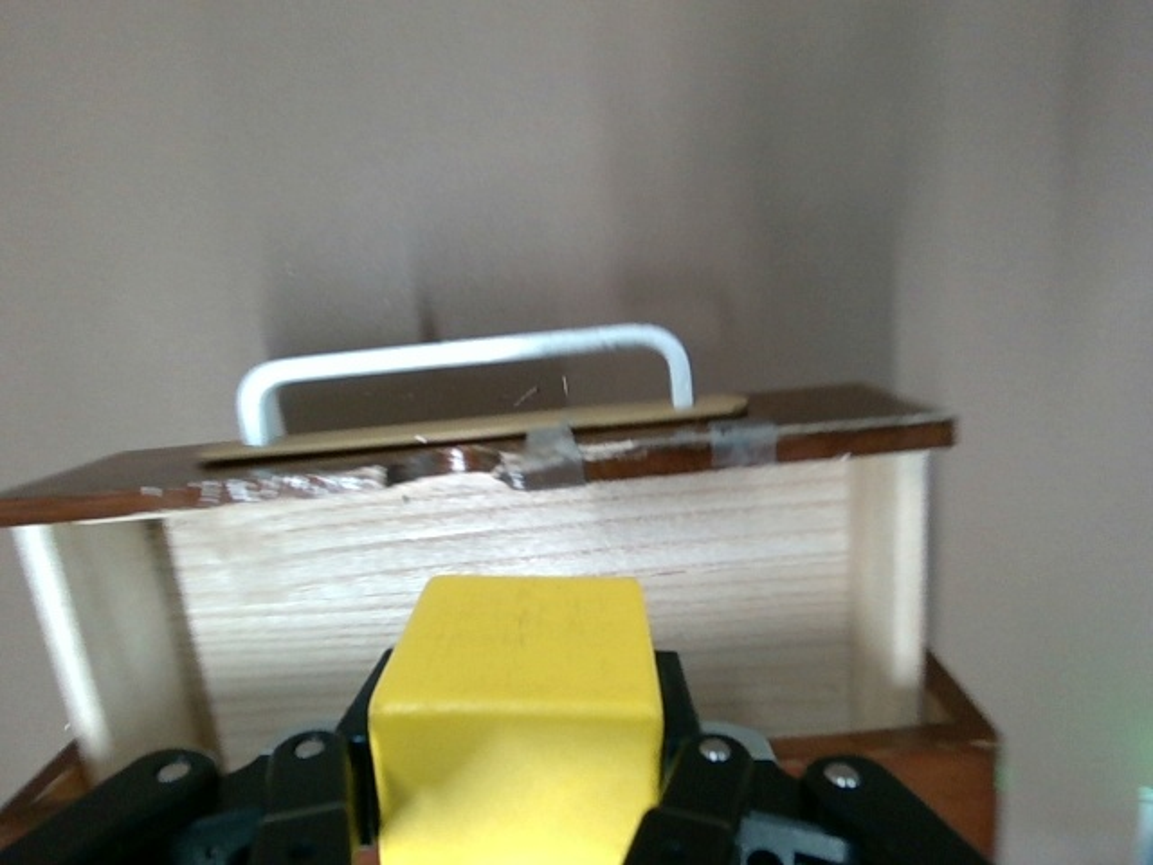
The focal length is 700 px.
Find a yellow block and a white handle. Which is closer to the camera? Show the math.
Yellow block: pixel (514, 712), depth ≈ 11.7 cm
White handle: pixel (258, 413), depth ≈ 26.1 cm
Compare the depths: 11.7 < 26.1
Closer to the camera: yellow block
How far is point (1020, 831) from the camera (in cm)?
48.1
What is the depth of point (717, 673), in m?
0.317
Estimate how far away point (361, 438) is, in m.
0.253
